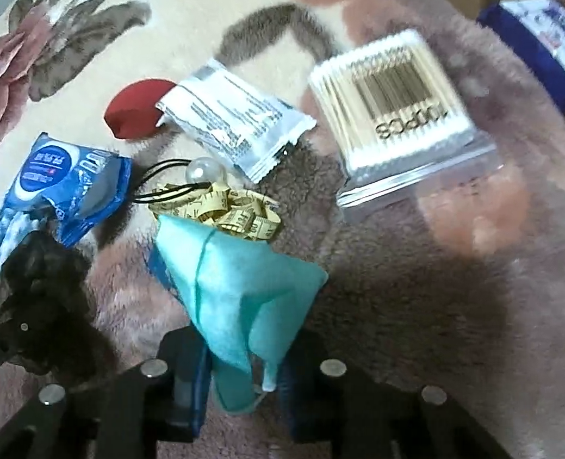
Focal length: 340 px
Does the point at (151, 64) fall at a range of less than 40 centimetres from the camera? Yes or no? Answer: yes
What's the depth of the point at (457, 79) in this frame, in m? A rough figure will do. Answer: approx. 0.16 metres
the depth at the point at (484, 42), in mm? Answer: approx. 169 millimetres
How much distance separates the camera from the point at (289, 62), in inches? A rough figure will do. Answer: approx. 8 inches
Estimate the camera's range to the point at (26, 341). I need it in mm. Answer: approx. 153 millimetres
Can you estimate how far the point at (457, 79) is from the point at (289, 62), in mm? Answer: approx. 111 millimetres
